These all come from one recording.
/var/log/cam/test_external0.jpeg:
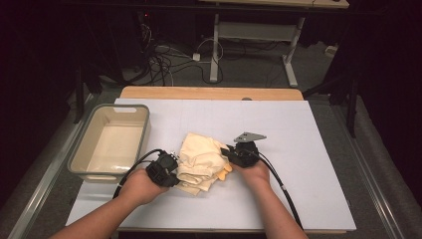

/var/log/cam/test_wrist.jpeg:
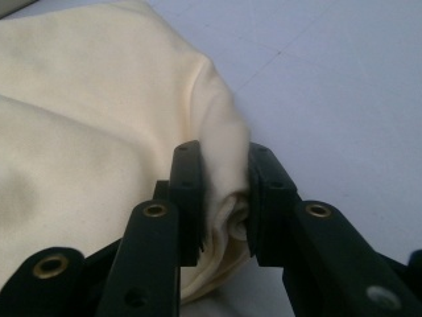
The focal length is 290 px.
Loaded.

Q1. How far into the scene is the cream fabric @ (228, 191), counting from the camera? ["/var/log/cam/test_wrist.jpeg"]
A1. 8.3 centimetres

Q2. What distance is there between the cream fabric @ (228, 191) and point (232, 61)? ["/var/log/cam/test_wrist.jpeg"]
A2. 11.9 centimetres

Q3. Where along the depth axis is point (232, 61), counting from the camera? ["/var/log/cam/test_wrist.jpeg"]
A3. 17.9 centimetres

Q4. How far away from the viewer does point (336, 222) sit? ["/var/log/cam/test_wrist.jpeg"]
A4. 6.7 centimetres

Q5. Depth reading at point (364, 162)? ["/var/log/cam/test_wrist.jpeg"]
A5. 13.0 centimetres

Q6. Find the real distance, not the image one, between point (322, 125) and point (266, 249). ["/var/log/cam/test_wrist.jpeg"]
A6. 8.6 centimetres

